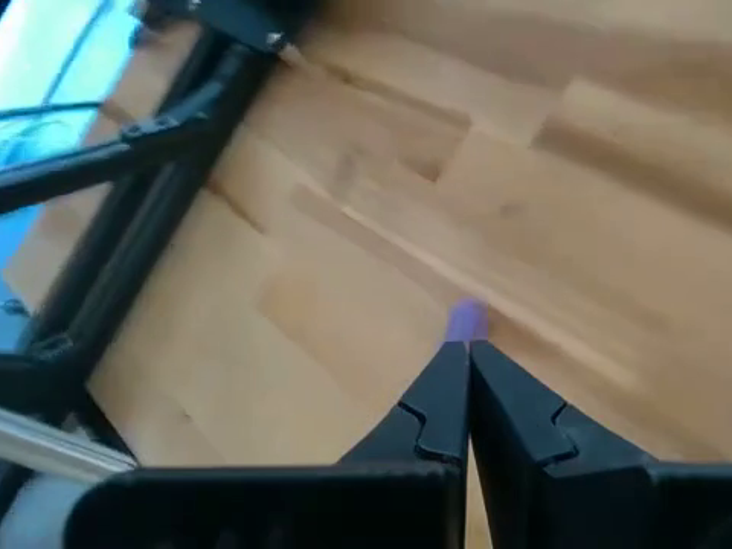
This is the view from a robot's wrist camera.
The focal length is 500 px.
the point at <395, 427> depth from viewpoint: 0.067m.
viewer distance to the point at <467, 211>: 0.273m.
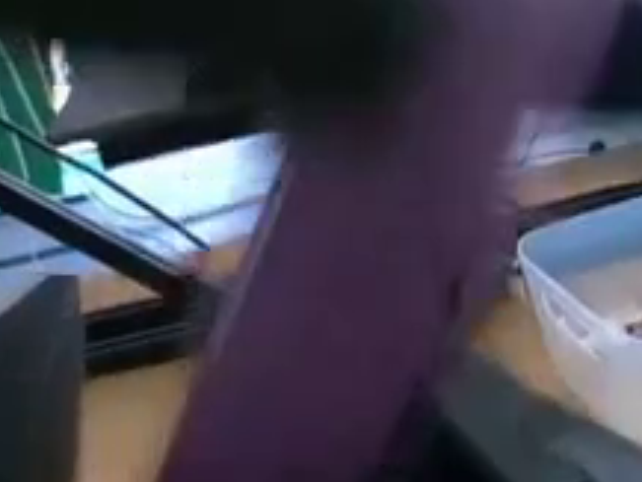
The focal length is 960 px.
the point at <39, 329> depth from viewpoint: 0.086m.
viewer distance to the point at <389, 279>: 0.075m.
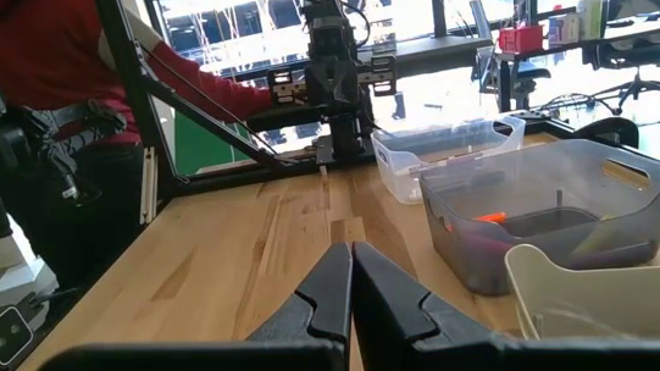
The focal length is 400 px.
the point at <499, 0> depth from viewpoint: 3.358m.
viewer distance to the point at <527, 68>: 2.925m.
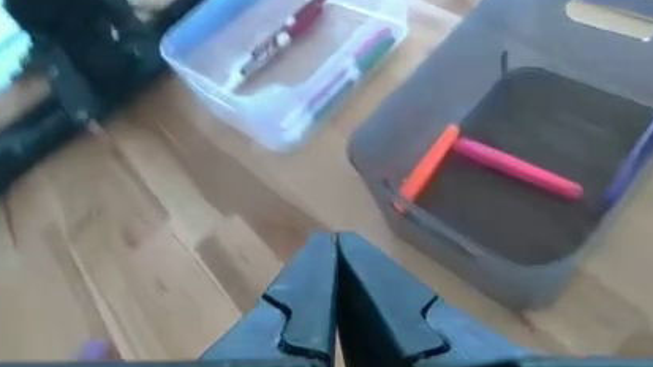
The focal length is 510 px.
the point at <598, 84> depth from viewpoint: 0.383m.
viewer distance to the point at <253, 92>: 0.481m.
